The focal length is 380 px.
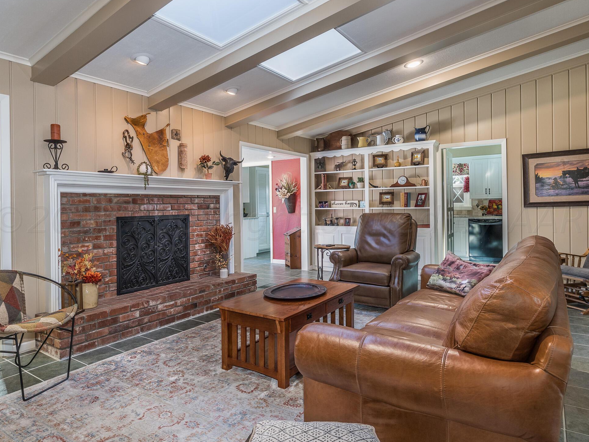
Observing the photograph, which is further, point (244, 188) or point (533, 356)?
point (244, 188)

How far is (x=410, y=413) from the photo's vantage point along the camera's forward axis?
4.79 feet

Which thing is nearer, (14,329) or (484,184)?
(14,329)

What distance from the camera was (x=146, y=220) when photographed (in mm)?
4108

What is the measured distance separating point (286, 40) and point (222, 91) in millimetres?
1500

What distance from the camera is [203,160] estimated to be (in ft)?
15.4

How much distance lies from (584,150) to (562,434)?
4.37m

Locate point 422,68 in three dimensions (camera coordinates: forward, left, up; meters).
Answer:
(4.50, -1.51, 1.79)

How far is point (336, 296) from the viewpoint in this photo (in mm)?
2903

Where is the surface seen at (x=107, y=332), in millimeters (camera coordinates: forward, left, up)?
(3252, 1622, -964)

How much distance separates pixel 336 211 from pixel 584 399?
5061 mm

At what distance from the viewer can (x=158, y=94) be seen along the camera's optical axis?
160 inches

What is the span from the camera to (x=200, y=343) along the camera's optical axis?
10.7 feet

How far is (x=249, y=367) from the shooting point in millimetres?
2622

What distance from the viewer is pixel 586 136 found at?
16.4ft

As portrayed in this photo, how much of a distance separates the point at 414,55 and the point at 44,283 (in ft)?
13.2

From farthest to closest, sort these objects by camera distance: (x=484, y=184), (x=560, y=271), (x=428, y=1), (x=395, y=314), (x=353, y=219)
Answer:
(x=484, y=184) > (x=353, y=219) > (x=428, y=1) > (x=395, y=314) > (x=560, y=271)

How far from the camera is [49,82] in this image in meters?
3.28

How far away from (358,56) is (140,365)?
11.4ft

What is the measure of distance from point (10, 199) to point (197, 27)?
208 centimetres

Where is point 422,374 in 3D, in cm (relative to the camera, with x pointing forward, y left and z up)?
(136, -46, -55)

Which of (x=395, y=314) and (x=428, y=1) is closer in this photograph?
(x=395, y=314)

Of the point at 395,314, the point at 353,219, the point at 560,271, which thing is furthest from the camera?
the point at 353,219
